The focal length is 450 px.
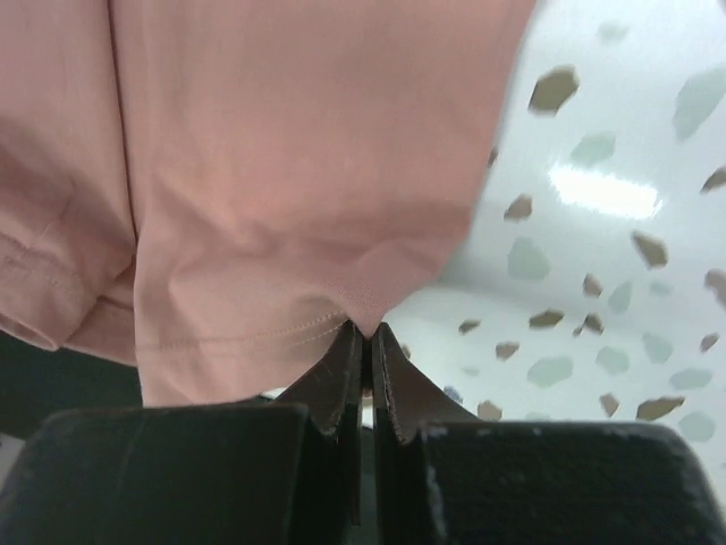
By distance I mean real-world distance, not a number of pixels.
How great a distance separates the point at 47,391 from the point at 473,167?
302 mm

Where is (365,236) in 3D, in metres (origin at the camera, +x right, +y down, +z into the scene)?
(-0.003, -0.017, 0.178)

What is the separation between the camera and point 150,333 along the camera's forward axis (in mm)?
183

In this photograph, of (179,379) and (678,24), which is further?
(179,379)

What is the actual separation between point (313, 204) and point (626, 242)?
120mm

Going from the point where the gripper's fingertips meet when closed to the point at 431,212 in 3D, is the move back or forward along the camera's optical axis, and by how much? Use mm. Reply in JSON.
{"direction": "forward", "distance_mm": 22}

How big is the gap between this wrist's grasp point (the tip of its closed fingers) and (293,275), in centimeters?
3.8

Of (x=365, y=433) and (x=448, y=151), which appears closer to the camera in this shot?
(x=365, y=433)

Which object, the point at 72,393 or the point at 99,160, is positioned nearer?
the point at 99,160

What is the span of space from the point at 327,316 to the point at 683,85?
137 millimetres

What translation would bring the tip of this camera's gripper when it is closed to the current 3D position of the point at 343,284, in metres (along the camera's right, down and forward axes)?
(-0.009, -0.016, 0.005)

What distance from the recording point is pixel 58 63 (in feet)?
0.58

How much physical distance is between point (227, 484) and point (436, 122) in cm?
14.7

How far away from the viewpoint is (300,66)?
15.8cm

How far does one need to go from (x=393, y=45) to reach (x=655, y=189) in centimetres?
10.3

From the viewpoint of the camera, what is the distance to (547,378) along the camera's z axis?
20.3 centimetres

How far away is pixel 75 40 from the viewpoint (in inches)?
6.69

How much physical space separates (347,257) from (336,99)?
0.06 m

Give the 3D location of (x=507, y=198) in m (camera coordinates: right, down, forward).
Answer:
(0.051, -0.031, 0.168)

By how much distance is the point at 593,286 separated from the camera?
0.18 meters

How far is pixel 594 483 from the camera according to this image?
0.100ft

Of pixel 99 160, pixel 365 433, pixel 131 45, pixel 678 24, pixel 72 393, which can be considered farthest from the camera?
pixel 72 393

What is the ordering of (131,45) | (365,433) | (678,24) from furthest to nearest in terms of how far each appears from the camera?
(131,45), (678,24), (365,433)

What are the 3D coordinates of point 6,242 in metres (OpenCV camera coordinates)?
(-0.151, -0.015, 0.182)

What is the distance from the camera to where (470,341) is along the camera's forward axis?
0.20 metres

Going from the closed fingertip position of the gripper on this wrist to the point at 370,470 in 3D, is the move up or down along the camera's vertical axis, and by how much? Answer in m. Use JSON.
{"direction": "down", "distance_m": 0.030}

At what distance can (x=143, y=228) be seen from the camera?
0.19 meters
